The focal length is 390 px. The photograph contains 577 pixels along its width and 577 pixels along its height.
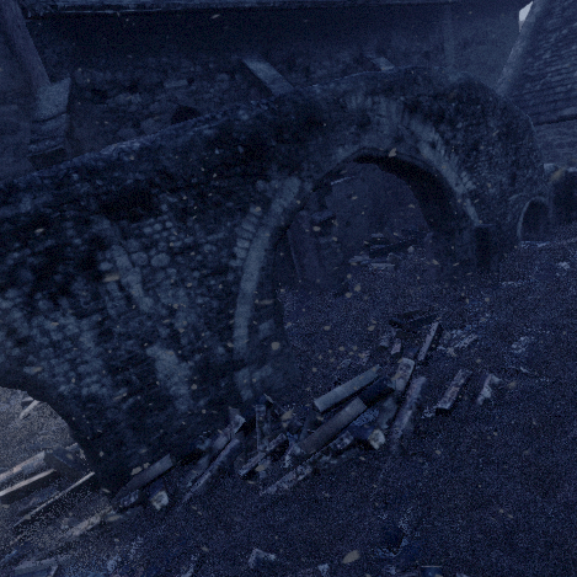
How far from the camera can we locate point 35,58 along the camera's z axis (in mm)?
7764

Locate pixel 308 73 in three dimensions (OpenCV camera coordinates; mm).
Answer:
(567, -5888, 10826)

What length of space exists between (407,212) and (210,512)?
1076 cm

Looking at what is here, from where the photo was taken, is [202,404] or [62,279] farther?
[202,404]

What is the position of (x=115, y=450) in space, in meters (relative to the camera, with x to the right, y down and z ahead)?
(-2.29, 2.16, 5.31)

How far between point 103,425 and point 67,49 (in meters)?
6.98

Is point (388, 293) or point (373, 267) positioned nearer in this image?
point (388, 293)

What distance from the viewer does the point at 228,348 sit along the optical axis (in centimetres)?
598

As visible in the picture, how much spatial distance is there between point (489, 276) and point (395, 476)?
5.82m

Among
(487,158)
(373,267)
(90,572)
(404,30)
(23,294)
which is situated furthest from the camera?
(404,30)

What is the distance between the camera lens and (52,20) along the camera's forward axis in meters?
7.47

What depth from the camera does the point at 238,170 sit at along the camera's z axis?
5544mm

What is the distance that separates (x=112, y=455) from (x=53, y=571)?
1.41m

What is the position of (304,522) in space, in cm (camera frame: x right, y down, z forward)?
(19, 258, 432)

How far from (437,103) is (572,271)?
4.68 metres

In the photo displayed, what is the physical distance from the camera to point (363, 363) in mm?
6835

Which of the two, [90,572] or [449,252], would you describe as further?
[449,252]

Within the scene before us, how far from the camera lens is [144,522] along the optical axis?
200 inches

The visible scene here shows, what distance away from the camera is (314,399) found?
6.18m

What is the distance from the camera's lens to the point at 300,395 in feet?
22.6

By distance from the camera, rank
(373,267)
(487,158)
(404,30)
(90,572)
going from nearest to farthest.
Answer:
(90,572) → (487,158) → (373,267) → (404,30)

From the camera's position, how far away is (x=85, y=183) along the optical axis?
15.2 feet

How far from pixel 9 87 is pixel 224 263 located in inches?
299
